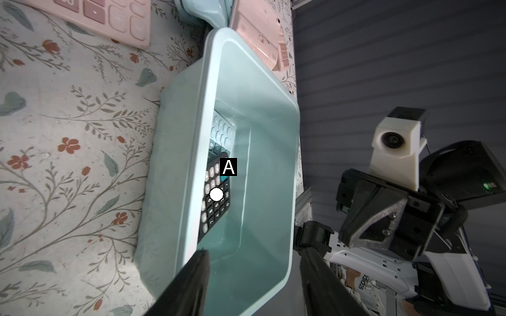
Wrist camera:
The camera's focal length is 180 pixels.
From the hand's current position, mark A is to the left.
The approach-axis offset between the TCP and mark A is 7.4 inches.
